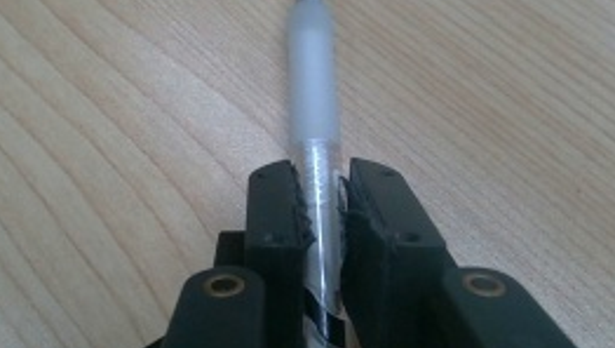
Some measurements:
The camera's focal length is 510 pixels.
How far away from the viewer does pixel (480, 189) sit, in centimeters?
11.8cm.
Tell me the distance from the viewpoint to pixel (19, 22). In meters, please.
0.138m.
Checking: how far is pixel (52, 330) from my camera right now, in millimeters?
106mm.
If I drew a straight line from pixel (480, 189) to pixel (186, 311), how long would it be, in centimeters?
7.9cm.
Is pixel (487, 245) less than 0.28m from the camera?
Yes.
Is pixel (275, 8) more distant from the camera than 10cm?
Yes.
